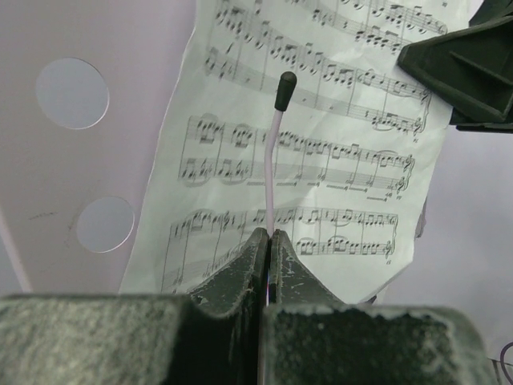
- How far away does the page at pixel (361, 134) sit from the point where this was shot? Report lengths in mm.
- approx. 217 mm
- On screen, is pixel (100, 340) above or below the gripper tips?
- below
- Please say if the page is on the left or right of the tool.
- right
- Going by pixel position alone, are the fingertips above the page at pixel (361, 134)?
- no
